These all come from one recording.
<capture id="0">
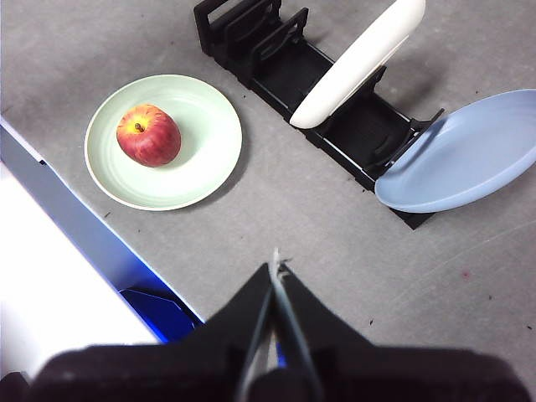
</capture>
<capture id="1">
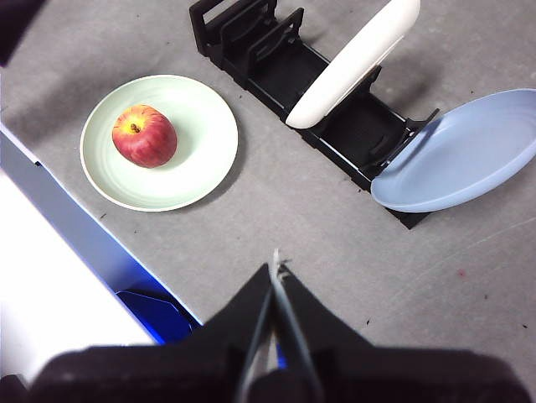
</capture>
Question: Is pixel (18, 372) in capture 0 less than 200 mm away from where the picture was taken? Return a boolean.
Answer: False

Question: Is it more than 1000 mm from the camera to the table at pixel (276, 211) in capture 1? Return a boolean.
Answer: False

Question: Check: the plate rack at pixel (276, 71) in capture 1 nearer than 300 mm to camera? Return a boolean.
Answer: False

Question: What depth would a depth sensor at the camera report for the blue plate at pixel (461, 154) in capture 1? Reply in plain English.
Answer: 440 mm or so.

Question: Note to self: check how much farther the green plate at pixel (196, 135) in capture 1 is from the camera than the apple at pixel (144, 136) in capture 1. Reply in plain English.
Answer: I'd say 76 mm.

